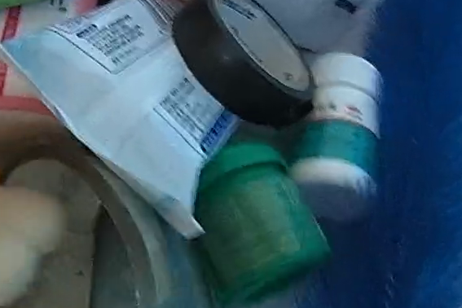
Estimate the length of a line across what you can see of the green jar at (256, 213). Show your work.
Actual size ≈ 3.5 cm
Edge pixels: (199, 243), (299, 192)
Apparent size = √((299 − 199)² + (243 − 192)²) = 112 px
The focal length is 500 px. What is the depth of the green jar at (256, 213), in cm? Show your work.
Distance from the camera = focal length × actual size ÷ apparent size = 500 × 3.5 ÷ 112 = 15.6 cm
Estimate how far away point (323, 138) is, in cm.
16.5
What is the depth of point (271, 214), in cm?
14.7
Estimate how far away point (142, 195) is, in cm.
13.2
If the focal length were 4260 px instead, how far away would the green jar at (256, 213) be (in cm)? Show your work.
Distance from the camera = focal length × actual size ÷ apparent size = 4260 × 3.5 ÷ 112 = 133.1 cm
